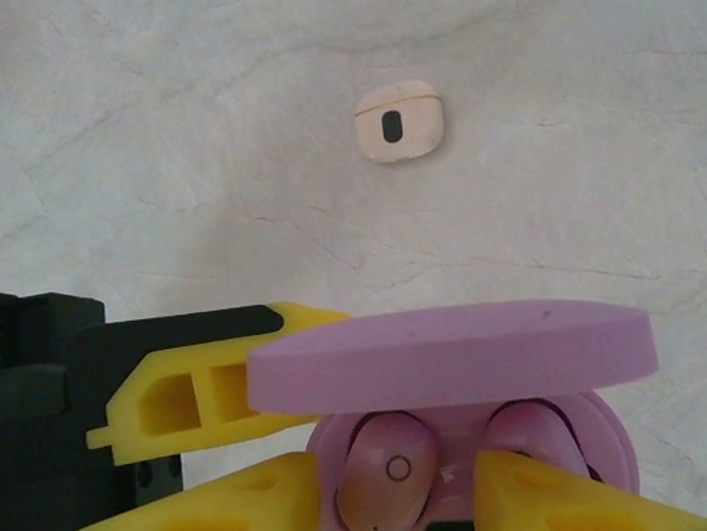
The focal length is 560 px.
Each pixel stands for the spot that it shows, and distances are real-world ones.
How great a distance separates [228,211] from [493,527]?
1.162 ft

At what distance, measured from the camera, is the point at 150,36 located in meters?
0.447

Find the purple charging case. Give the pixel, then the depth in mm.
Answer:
[450,352], 66 mm

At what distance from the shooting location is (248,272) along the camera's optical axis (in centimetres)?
39.4

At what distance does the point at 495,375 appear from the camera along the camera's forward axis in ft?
0.213

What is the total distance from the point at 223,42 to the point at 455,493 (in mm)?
394

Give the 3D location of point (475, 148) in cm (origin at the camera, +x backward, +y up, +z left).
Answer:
(-32.9, 6.9, -7.2)

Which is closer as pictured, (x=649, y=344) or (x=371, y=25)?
(x=649, y=344)

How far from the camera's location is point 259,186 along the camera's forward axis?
0.394 m

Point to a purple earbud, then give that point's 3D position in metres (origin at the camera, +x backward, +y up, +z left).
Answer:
(389, 478), at (-0.092, -0.035, -0.006)

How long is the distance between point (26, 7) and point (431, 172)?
41.6 cm

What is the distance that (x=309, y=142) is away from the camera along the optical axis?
379 millimetres

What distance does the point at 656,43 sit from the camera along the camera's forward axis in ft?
0.948

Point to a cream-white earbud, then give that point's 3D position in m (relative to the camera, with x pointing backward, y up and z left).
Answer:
(400,119), at (-0.325, 0.084, -0.027)

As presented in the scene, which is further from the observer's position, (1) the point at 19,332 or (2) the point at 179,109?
(2) the point at 179,109

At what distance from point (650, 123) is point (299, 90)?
0.220m

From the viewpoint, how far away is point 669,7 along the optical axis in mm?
287

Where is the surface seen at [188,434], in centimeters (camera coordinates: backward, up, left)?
(-10.3, -3.1, 3.0)

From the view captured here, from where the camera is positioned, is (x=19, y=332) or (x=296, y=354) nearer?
(x=296, y=354)

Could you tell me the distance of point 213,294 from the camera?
0.407 m
